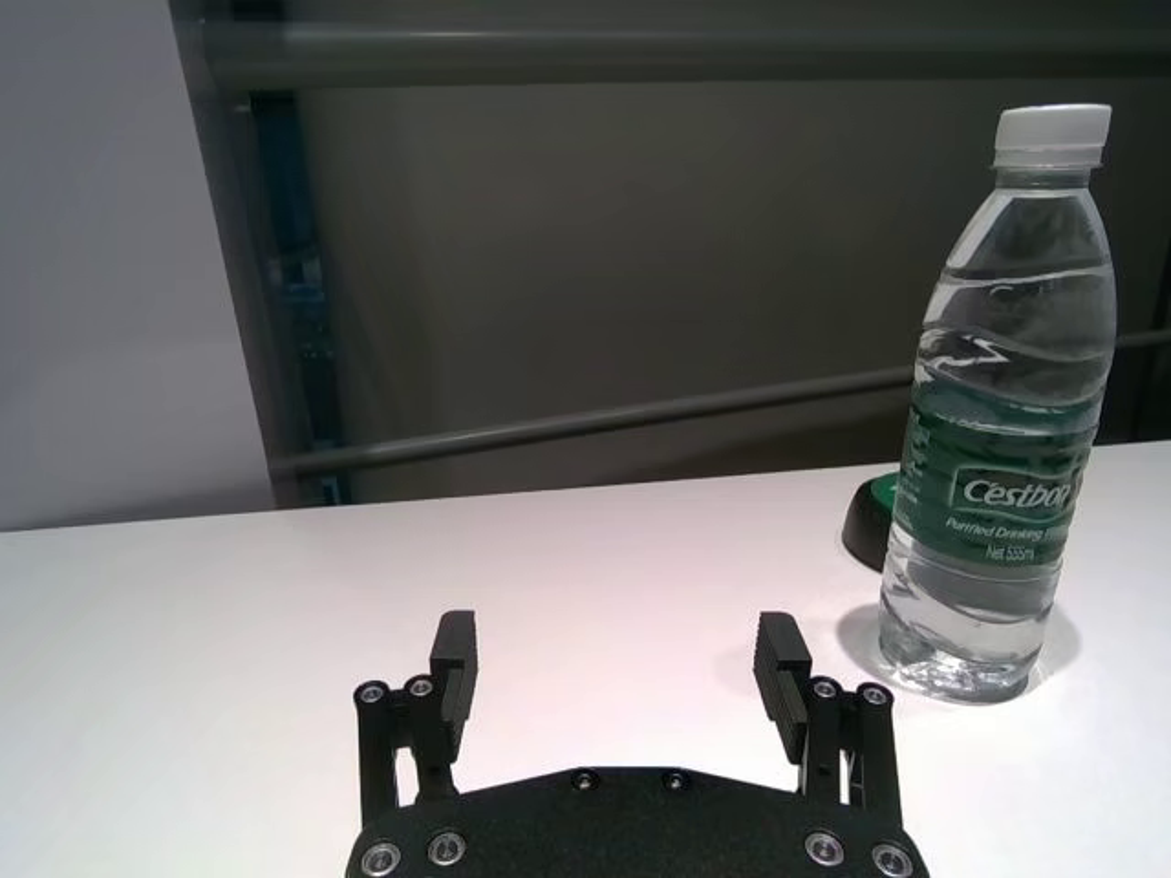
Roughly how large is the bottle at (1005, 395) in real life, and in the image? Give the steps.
True span ~ 21.4 cm
Edge pixels: (941, 695), (1068, 104)
Span in the image = sqrt((1068 - 941)**2 + (695 - 104)**2) = 604 px
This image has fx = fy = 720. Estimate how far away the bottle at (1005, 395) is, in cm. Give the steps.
Distance = focal length * true span / span in the image = 720 * 21.4 / 604 = 25.5 cm
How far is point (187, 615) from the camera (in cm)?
34.9
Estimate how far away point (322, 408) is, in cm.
79.0
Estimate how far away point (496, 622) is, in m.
0.338
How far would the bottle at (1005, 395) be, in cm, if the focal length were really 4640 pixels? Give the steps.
Distance = focal length * true span / span in the image = 4640 * 21.4 / 604 = 164.4 cm
